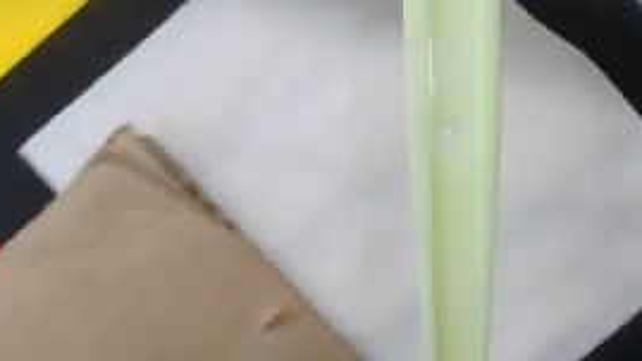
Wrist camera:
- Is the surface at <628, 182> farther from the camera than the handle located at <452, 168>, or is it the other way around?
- That's the surface at <628, 182>.
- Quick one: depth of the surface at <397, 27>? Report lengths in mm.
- Depth: 326mm.
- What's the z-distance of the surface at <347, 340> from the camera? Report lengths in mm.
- The camera is 334mm from the surface at <347, 340>.
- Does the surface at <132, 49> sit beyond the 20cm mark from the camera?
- Yes
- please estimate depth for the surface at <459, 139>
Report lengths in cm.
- The camera is 14.1cm from the surface at <459, 139>.
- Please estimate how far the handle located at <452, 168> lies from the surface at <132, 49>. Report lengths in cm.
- Roughly 21.6cm in a straight line.
